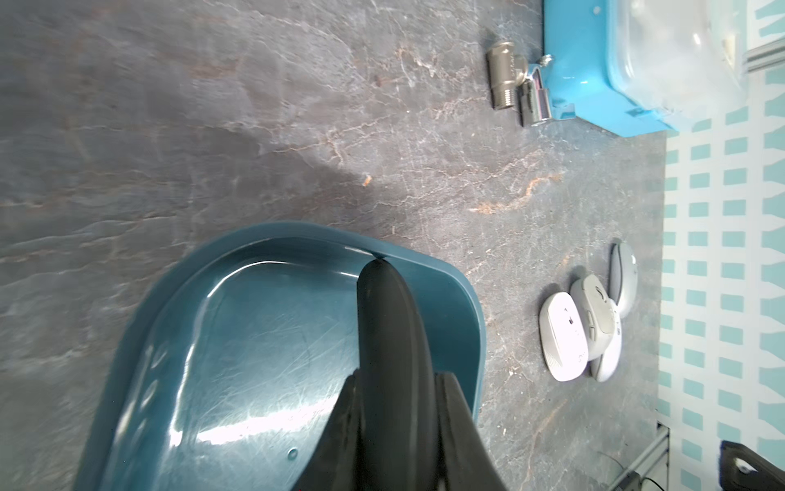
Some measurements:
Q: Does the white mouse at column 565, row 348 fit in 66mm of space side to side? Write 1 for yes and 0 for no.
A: 1
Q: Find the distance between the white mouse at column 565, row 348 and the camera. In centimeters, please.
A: 30.3
